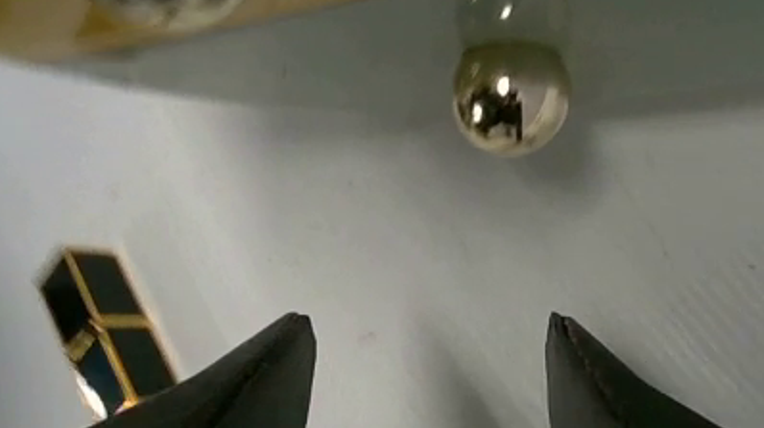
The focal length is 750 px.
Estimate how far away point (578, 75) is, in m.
0.154
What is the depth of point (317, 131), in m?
0.245
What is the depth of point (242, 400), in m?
0.102
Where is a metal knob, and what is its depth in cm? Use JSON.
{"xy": [509, 85], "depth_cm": 13.4}
